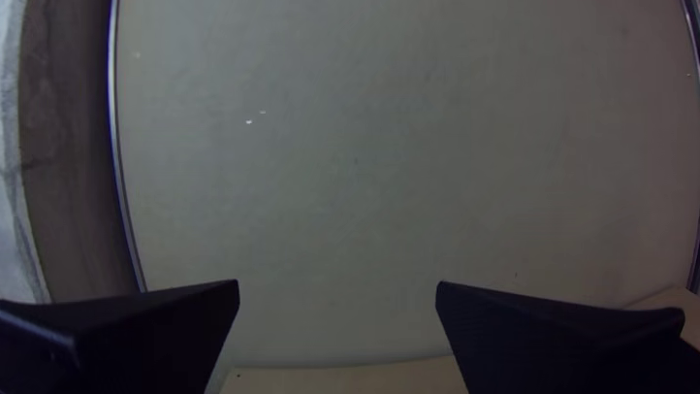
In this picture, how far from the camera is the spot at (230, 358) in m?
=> 0.61 m
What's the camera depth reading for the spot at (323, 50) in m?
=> 0.53 m
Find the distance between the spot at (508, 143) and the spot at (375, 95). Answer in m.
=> 0.25 m
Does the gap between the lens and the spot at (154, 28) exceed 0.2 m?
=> yes
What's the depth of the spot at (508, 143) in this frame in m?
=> 0.56 m
